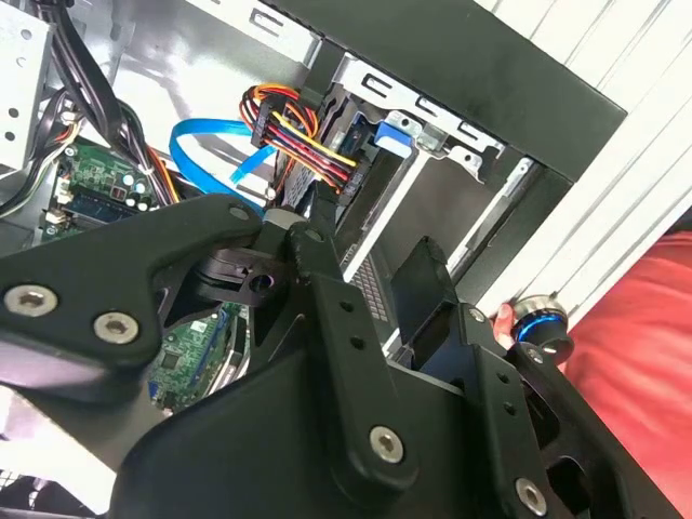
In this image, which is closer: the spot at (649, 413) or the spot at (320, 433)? spot at (320, 433)
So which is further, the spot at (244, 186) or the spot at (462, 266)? spot at (244, 186)
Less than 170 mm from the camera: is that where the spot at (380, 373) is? yes
